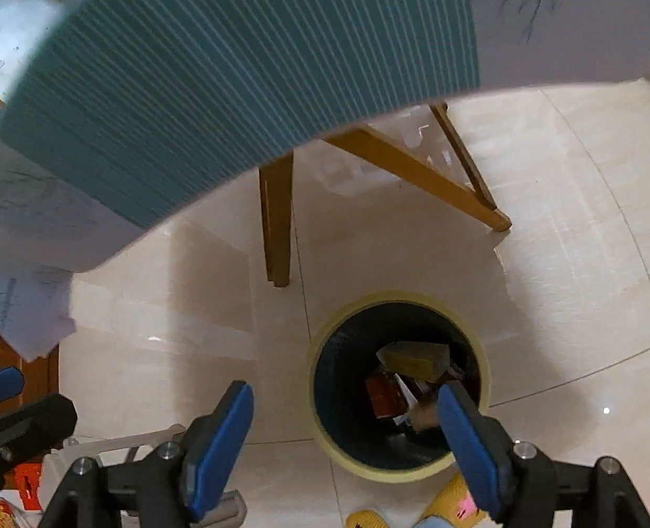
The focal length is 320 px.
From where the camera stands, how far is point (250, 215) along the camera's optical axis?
34.71 inches

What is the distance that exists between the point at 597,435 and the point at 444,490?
320 mm

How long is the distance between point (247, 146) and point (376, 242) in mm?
556

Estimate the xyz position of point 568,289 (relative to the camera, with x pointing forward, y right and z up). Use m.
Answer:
(0.491, 0.469, -0.035)

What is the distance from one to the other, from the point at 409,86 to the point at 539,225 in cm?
57.9

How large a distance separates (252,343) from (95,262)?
1.838ft

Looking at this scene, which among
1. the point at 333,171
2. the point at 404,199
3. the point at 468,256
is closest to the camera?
the point at 468,256

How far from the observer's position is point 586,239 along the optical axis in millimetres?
502

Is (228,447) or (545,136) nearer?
(228,447)

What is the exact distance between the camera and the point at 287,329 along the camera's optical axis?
716 millimetres

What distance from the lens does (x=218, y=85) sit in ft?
0.400

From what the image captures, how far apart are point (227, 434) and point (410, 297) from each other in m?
0.327

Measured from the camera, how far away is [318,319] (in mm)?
692

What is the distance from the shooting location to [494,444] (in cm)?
6.8

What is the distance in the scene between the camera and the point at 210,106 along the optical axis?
0.430 ft

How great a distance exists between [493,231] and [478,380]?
1.216ft

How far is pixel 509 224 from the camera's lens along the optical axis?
56.6 centimetres

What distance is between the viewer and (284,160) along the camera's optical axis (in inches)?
14.29

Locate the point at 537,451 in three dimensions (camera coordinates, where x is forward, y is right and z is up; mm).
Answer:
(61, 57, -49)

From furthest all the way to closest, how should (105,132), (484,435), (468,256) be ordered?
(468,256), (105,132), (484,435)

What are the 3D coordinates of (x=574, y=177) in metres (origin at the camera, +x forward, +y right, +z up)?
(0.550, 0.554, 0.216)

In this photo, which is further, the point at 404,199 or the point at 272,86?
the point at 404,199
